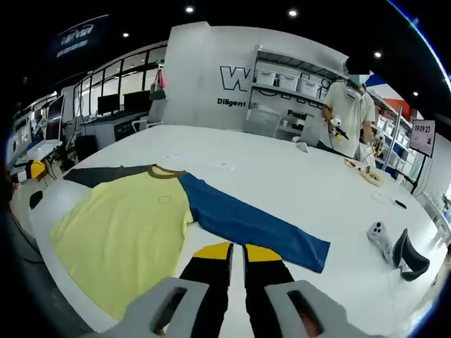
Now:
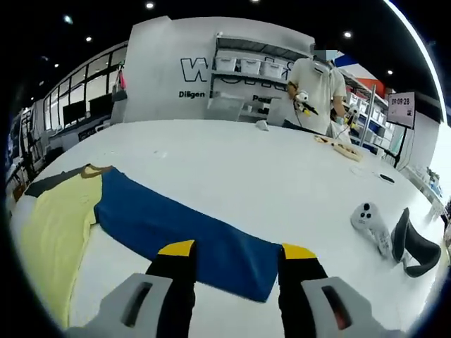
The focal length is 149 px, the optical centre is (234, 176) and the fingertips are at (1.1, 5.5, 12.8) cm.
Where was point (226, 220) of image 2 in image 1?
[294, 224]
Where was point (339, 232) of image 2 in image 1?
[358, 239]
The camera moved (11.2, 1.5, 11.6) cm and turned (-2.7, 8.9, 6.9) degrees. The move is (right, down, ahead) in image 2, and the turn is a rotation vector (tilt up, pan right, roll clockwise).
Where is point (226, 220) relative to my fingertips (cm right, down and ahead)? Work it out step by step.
In image 1: (294, 224)
Lens distortion: too large to triangulate
Depth ≈ 22.2 cm
Right of the camera ≈ -1.2 cm
Down from the camera ≈ 6.8 cm
Offset = (right, down, depth) - fingertips = (-1.2, 6.8, 22.2) - (1.1, 5.5, 12.8) = (-2.3, 1.3, 9.4) cm
Between the fingers? no
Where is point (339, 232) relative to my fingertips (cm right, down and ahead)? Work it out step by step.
In image 1: (358, 239)
Lens distortion: too large to triangulate
Depth ≈ 20.6 cm
Right of the camera ≈ 18.8 cm
Down from the camera ≈ 9.9 cm
Offset = (right, down, depth) - fingertips = (18.8, 9.9, 20.6) - (1.1, 5.5, 12.8) = (17.7, 4.4, 7.8) cm
Between the fingers? no
